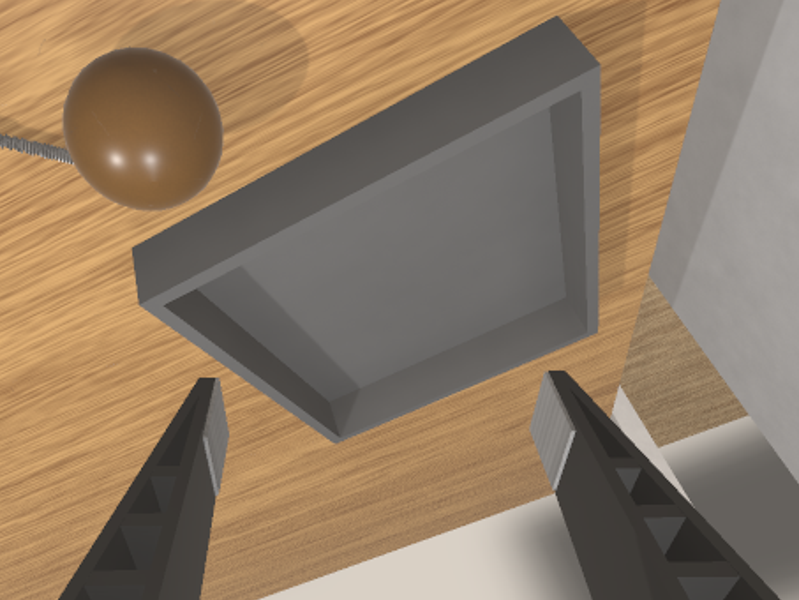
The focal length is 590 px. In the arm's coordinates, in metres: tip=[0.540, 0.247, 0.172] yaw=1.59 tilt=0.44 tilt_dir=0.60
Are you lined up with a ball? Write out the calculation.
Ball: pixel (143, 129)
Where the gripper would land: (241, 15)
Gap right in the picture ≈ -0.041 m
Gap up in the picture ≈ -0.003 m
Picture right, in the arm's axes = (cos(yaw), sin(yaw)) = (cos(1.59), sin(1.59)) = (-0.019, 1.000)
Picture up, in the arm's axes = (-sin(yaw), cos(yaw)) = (-1.000, -0.019)
Move = gap right × picture right + gap up × picture up = -0.041 × (-0.019, 1.000) + (-0.003) × (-1.000, -0.019) = (0.004, -0.041) m
Target = tip + move = (0.540, 0.247) + (0.004, -0.041) = (0.544, 0.206) m
Length of the move = √(0.004² + (-0.041)²) = 0.041 m
Lined up (within 0.02 m)? 0.041 ≥ 0.02, so no
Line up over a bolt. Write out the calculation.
Bolt: pixel (23, 145)
Where the gripper would land: (241, 15)
Gap right in the picture ≈ -0.090 m
Gap up in the picture ≈ -0.031 m
Picture right, in the arm's axes = (cos(yaw), sin(yaw)) = (cos(1.59), sin(1.59)) = (-0.019, 1.000)
Picture up, in the arm's axes = (-sin(yaw), cos(yaw)) = (-1.000, -0.019)
Move = gap right × picture right + gap up × picture up = -0.090 × (-0.019, 1.000) + (-0.031) × (-1.000, -0.019) = (0.033, -0.089) m
Target = tip + move = (0.540, 0.247) + (0.033, -0.089) = (0.573, 0.158) m
Length of the move = √(0.033² + (-0.089)²) = 0.095 m
Lined up already (within 0.02 m)? 0.095 ≥ 0.02, so no
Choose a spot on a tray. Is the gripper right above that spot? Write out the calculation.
Tray: pixel (410, 253)
Where the gripper would land: (241, 15)
Gap right in the picture ≈ 0.077 m
Gap up in the picture ≈ -0.151 m
Picture right, in the arm's axes = (cos(yaw), sin(yaw)) = (cos(1.59), sin(1.59)) = (-0.019, 1.000)
Picture up, in the arm's axes = (-sin(yaw), cos(yaw)) = (-1.000, -0.019)
Move = gap right × picture right + gap up × picture up = 0.077 × (-0.019, 1.000) + (-0.151) × (-1.000, -0.019) = (0.150, 0.080) m
Target = tip + move = (0.540, 0.247) + (0.150, 0.080) = (0.690, 0.327) m
Length of the move = √(0.150² + 0.080²) = 0.170 m
Lined up (within 0.02 m)? 0.170 ≥ 0.02, so no
